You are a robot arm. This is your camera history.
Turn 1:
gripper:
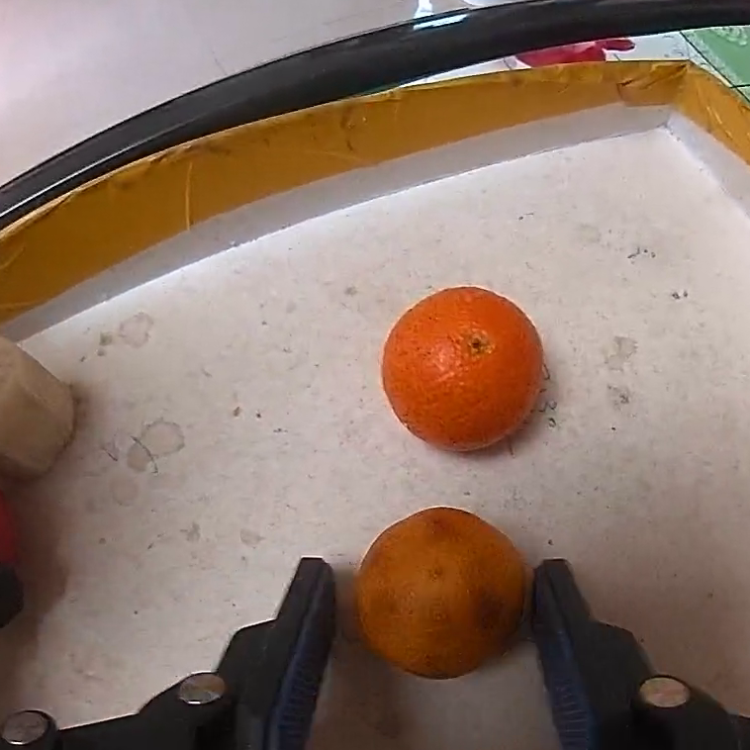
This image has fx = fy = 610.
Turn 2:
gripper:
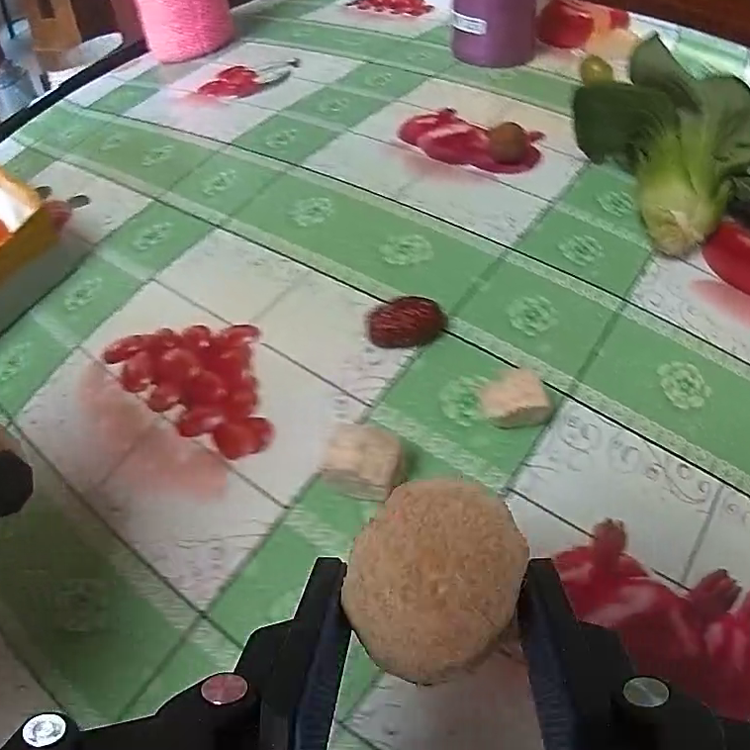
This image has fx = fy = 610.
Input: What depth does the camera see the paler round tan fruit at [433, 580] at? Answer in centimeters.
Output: 10.3 centimetres
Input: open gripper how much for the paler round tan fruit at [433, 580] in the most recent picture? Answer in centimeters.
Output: 3.1 centimetres
